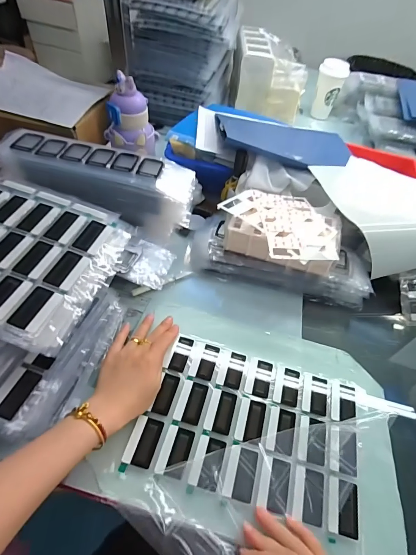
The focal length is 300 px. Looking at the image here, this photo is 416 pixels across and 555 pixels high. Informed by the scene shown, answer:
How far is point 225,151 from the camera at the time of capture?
632 mm

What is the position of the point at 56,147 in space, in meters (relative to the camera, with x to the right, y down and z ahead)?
(-0.249, -0.214, 0.519)

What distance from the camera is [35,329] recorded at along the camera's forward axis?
0.343 m

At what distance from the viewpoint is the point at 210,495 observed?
338 millimetres

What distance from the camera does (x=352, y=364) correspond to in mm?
457

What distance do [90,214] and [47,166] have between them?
128mm

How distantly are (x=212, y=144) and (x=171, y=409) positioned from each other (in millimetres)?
511

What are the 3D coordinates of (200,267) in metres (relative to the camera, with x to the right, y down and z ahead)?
(-0.012, -0.017, 0.543)

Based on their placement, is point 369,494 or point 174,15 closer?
point 369,494

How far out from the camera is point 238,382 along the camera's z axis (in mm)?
424

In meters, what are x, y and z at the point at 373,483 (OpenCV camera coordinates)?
(0.203, 0.252, 0.359)

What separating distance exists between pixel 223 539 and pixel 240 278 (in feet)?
1.177

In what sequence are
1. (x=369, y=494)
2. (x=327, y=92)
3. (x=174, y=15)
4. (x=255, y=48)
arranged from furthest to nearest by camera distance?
(x=327, y=92) → (x=255, y=48) → (x=174, y=15) → (x=369, y=494)

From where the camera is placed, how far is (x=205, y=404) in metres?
0.401

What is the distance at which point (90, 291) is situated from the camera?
0.397 m

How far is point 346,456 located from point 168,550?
23.3cm

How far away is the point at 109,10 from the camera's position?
2.296 ft

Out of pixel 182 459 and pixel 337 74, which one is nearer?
pixel 182 459

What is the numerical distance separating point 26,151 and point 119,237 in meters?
0.224

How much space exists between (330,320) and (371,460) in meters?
1.255

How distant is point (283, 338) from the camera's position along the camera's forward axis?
48.6cm

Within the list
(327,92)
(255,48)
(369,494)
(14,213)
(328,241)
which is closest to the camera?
(369,494)

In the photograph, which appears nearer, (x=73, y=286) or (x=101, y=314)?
(x=73, y=286)
